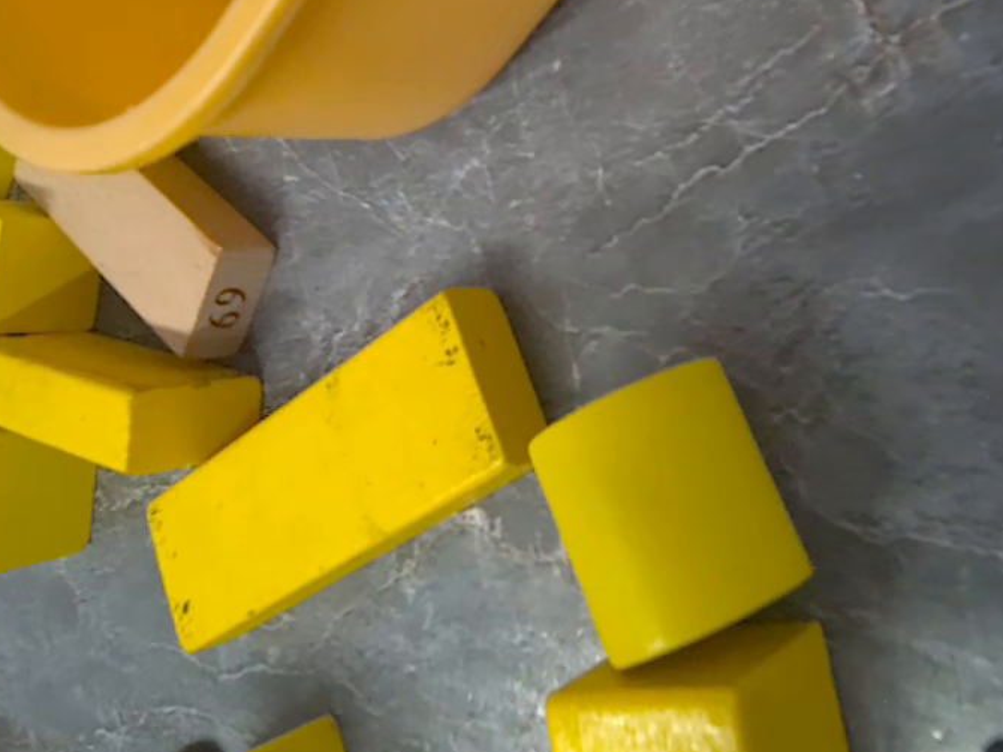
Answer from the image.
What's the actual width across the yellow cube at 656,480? 2.8 cm.
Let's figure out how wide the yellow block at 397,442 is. 3.0 cm.
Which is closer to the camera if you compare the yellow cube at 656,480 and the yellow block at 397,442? The yellow cube.
